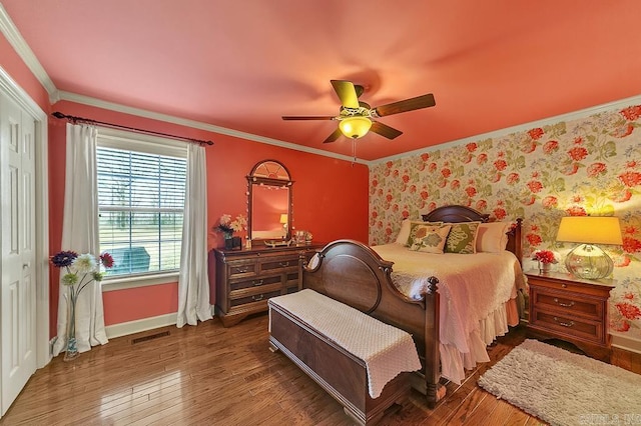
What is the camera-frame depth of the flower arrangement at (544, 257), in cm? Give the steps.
Edges: (532, 258), (556, 258)
Physical size across the view ≈ 27.0 cm
Size in the image = 556 - 532 = 24 px
Focal length ≈ 250 px
Depth = focal length * physical size / size in the image = 250 * 27.0 / 24 = 281.2 cm
